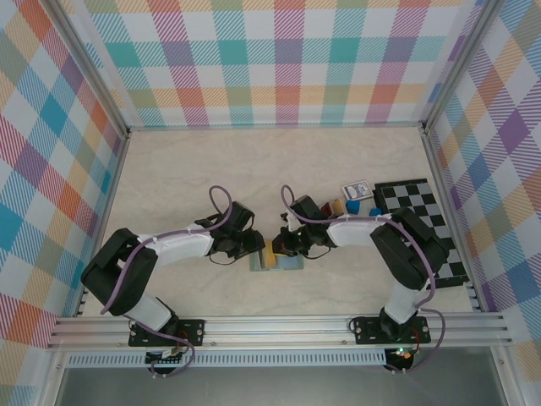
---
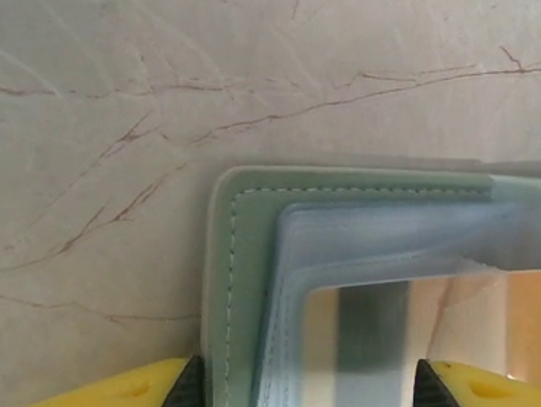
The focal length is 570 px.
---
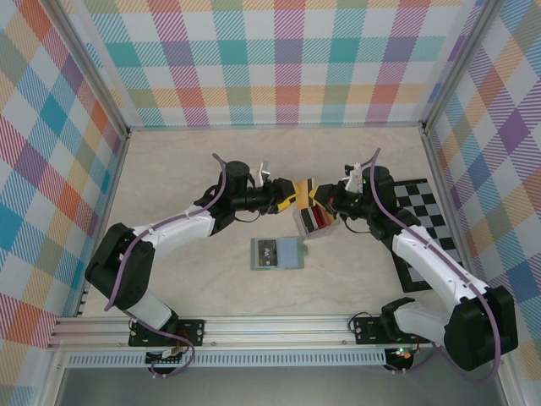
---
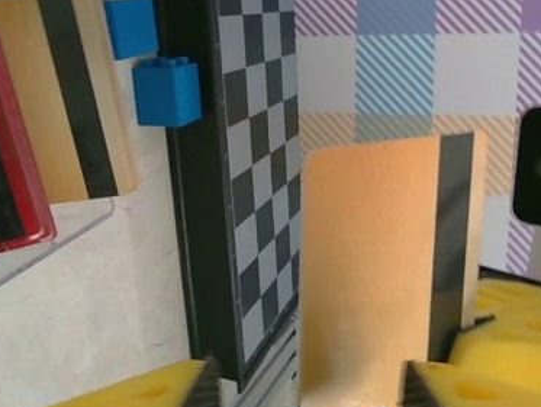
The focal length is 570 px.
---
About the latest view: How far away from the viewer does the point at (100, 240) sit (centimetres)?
Approximately 35.9 centimeters.

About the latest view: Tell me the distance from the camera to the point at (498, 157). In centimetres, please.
61.2 centimeters.

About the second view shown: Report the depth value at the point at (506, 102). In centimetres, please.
Estimated at 11.0 centimeters.

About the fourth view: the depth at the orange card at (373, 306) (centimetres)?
Maybe 10.2 centimeters.

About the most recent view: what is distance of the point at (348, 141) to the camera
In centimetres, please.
66.6 centimeters from the camera.

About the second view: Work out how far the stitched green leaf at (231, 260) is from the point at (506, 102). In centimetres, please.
It comes to 6.3 centimeters.

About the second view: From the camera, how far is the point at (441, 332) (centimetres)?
It's about 11.7 centimeters away.

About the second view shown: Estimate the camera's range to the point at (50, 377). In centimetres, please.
Looks like 9.1 centimeters.

